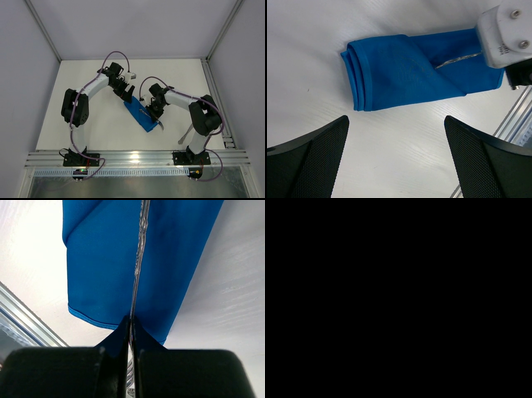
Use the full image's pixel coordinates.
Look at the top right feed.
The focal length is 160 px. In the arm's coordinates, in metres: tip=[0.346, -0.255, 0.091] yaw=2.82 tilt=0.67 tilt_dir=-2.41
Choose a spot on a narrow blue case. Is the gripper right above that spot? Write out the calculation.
Narrow blue case: pixel (399, 74)
Spot straight below the gripper: (379, 101)
Offset right in the picture ≈ 0.027 m
Offset up in the picture ≈ 0.032 m
Picture right, in the arm's axes = (cos(yaw), sin(yaw)) = (cos(2.82), sin(2.82)) = (-0.949, 0.316)
Picture up, in the arm's axes = (-sin(yaw), cos(yaw)) = (-0.316, -0.949)
Move = offset right · picture right + offset up · picture up = 0.027 · (-0.949, 0.316) + 0.032 · (-0.316, -0.949) = (-0.036, -0.022) m
Goal = tip + move = (0.346, -0.255) + (-0.036, -0.022) = (0.310, -0.277) m
Distance to move = √((-0.036)² + (-0.022)²) = 0.042 m
Lined up (within 0.02 m)? 0.042 ≥ 0.02, so no
